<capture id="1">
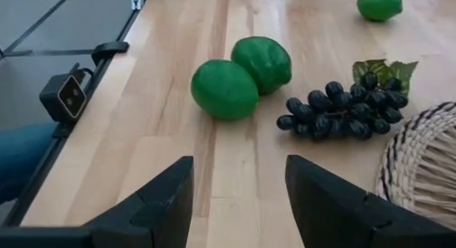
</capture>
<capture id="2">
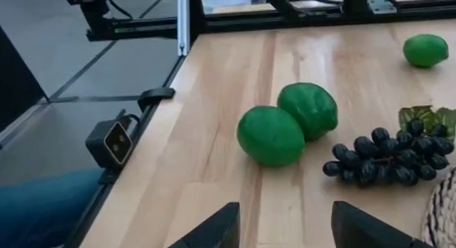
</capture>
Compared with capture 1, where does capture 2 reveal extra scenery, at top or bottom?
top
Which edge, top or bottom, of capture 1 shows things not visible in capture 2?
bottom
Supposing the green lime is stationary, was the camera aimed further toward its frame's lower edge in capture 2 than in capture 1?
no
